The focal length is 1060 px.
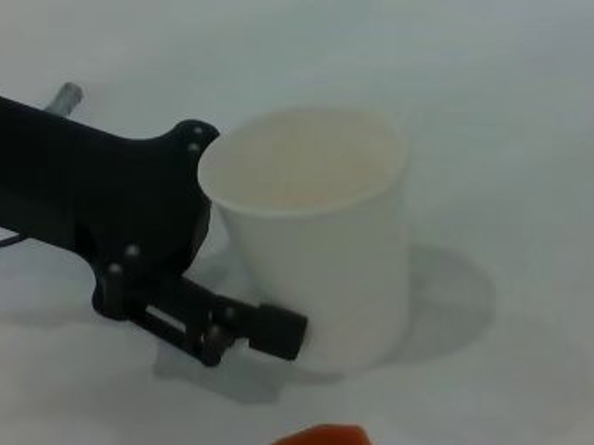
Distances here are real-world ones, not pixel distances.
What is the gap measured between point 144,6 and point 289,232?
39.7cm

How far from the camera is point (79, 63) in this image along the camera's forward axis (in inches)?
25.79

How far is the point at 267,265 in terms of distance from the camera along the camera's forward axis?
37.1cm

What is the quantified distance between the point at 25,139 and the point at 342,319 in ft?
0.42

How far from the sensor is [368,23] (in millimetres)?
625

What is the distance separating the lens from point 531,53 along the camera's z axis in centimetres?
56.2

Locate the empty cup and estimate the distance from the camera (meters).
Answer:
(309, 225), 0.348 meters

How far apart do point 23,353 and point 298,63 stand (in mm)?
242

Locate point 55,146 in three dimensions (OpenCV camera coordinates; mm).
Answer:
(-85, -27, 380)

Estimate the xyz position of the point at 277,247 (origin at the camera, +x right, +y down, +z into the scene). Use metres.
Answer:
(-0.007, 0.009, 0.361)

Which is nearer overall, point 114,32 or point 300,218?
point 300,218

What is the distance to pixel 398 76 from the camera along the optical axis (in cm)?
56.9

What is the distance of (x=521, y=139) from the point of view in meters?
0.50

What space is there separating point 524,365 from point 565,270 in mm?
54

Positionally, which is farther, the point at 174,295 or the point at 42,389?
the point at 42,389

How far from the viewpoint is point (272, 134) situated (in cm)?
40.2

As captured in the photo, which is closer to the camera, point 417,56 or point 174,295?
point 174,295

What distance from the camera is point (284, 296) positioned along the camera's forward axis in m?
0.38
